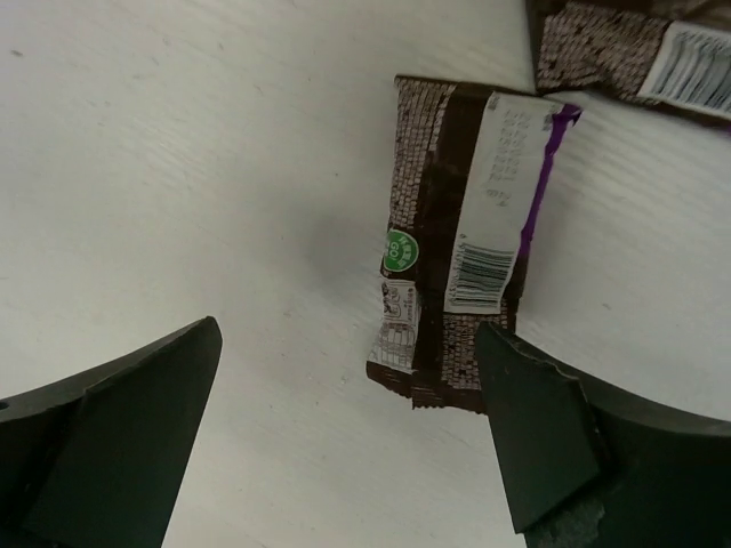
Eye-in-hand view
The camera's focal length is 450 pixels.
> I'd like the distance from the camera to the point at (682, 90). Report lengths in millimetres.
127 millimetres.
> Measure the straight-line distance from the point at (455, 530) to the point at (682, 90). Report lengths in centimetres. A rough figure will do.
20 centimetres.
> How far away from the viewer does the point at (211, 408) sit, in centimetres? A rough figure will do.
23 centimetres.
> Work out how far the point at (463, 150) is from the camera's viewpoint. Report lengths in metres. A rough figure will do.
0.14 metres.
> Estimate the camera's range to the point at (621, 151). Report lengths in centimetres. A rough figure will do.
15 centimetres.
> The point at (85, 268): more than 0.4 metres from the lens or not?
No.
